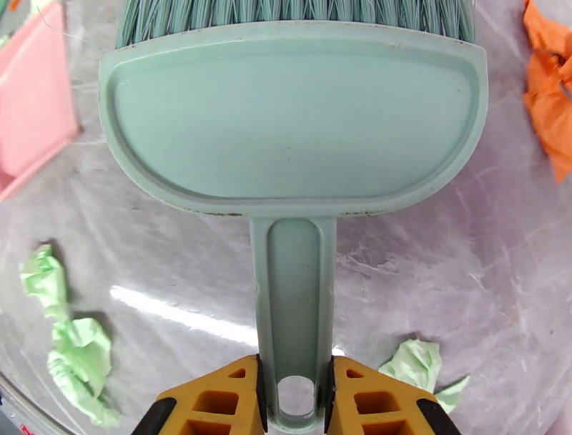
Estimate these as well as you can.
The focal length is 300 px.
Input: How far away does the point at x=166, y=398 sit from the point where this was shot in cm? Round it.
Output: 6cm
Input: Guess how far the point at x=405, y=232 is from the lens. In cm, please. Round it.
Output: 15cm
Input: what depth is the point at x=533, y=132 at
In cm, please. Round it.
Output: 14cm
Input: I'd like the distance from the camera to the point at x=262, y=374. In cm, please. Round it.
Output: 8cm
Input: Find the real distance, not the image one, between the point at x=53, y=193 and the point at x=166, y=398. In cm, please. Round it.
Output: 17cm
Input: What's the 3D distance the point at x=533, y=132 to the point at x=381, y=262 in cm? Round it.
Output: 13cm
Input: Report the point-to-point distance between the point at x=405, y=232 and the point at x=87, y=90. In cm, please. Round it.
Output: 21cm
